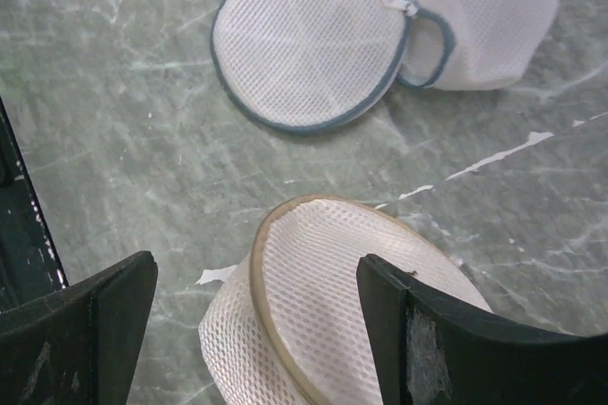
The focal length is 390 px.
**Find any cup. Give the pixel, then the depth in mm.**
Not in view.

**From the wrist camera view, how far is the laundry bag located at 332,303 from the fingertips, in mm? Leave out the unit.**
58

